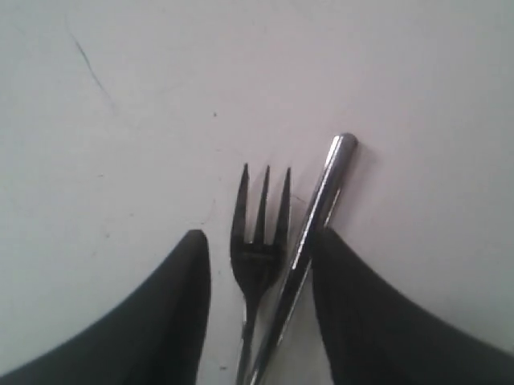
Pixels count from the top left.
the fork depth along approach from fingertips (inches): 1.1
